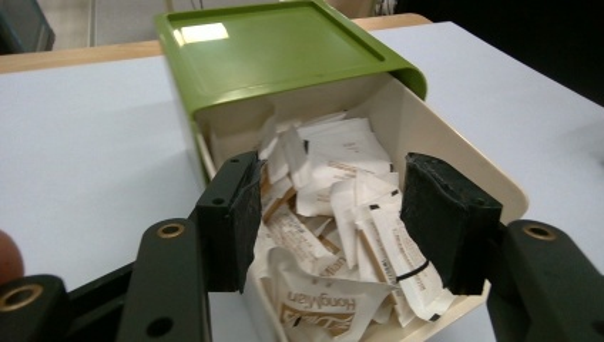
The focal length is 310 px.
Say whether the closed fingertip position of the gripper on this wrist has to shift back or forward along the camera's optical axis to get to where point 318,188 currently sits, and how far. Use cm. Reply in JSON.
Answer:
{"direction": "forward", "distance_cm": 7.9}

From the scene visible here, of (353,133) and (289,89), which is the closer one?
(289,89)

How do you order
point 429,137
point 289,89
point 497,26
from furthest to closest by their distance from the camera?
point 497,26 → point 429,137 → point 289,89

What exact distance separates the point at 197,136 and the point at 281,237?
8.0 centimetres

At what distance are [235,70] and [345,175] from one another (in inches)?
3.66

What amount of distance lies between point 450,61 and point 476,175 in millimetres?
385

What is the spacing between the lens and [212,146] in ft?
0.62

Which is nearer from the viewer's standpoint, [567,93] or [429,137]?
[429,137]

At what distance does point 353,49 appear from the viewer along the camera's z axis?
0.685 feet

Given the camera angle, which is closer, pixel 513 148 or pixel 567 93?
pixel 513 148

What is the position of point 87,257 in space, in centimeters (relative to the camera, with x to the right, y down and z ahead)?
(-15.9, 6.4, 22.7)

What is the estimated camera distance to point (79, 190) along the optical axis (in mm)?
266

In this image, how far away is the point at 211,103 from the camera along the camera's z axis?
0.15 m

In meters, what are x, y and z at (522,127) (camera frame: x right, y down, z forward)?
(0.273, -0.054, 0.381)

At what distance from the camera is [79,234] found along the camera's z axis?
239 mm

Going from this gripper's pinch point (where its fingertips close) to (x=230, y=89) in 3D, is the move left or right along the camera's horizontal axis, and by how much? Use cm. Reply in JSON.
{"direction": "left", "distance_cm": 4.8}

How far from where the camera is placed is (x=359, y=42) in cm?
21.5

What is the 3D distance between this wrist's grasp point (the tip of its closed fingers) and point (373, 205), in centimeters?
7.7

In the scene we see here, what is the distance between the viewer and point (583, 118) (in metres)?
0.40

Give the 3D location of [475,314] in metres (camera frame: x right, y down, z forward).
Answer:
(0.125, 0.103, 0.221)

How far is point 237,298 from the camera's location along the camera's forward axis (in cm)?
21.5

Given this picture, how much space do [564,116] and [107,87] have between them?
0.58 metres

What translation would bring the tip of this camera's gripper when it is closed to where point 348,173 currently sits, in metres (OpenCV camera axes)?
(0.020, -0.001, 0.090)

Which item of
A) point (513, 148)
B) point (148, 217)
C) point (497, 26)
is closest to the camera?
point (148, 217)

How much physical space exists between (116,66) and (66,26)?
6.537ft

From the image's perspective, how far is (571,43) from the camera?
0.68 m

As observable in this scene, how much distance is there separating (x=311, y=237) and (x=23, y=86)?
15.87 inches
